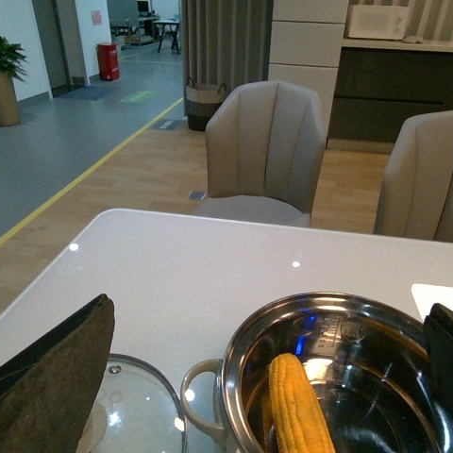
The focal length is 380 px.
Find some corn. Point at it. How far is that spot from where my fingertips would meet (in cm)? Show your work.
Where the fingertips would meet: at (266, 311), depth ~ 10.2 cm
Corn: at (298, 409), depth ~ 32.3 cm
Ahead = object depth - fingertip depth = 32.3 - 10.2 = 22.1 cm
Right of the fingertips ~ 4.8 cm
Down from the fingertips ~ 13.1 cm
Straight-line distance = sqrt(ahead**2 + right**2 + down**2) = sqrt(22.1**2 + 4.8**2 + 13.1**2) = 26.1 cm
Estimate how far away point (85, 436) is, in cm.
41.2
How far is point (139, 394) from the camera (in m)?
0.463
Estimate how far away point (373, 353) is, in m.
0.409
